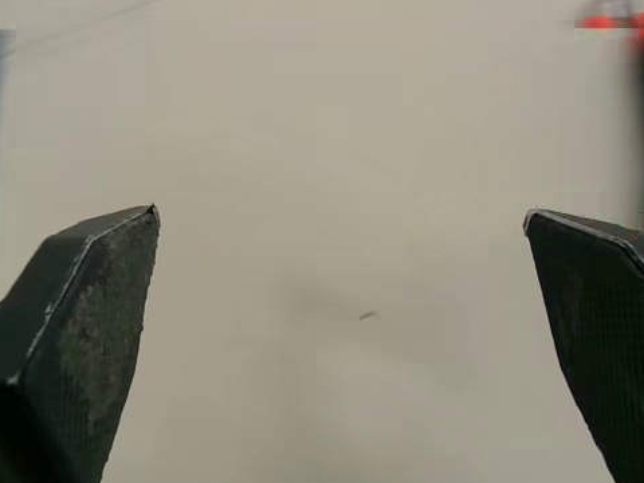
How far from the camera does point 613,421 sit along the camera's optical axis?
7.2cm

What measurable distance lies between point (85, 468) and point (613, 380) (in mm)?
71

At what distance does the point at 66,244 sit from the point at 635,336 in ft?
0.25

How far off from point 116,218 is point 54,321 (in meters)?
0.03

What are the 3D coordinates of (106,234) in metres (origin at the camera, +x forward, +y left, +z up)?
(0.074, 0.030, 0.001)

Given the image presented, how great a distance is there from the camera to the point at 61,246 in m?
0.07

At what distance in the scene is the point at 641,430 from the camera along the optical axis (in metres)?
0.07

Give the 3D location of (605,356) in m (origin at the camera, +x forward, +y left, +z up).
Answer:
(0.073, -0.040, -0.016)

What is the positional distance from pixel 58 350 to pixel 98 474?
0.068ft

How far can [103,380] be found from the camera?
71mm

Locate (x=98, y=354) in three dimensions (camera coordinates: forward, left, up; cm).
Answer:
(6.9, 3.0, -1.5)

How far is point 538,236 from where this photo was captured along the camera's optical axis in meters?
0.10

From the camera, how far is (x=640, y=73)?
0.766 ft

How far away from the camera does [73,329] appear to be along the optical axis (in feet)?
0.21

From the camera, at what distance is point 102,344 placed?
0.07 meters

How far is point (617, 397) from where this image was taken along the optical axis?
0.232ft
